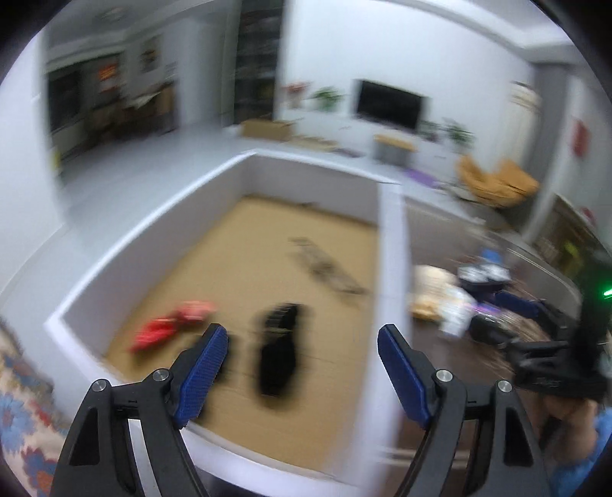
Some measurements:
Camera distance of the spot at pixel (436,273)? Don't use digits. thirty-four centimetres
what depth is the spot at pixel (368,343) at
Don't use digits. twenty-seven centimetres
Is the spot at pixel (173,254) farther from the camera than the spot at pixel (322,139)? Answer yes or no. no
Which is further off, the spot at pixel (395,365) or the spot at pixel (144,315)? the spot at pixel (144,315)
From this vantage point, how far off is the spot at pixel (253,99)? Don't use digits. two hundred sixty-four centimetres
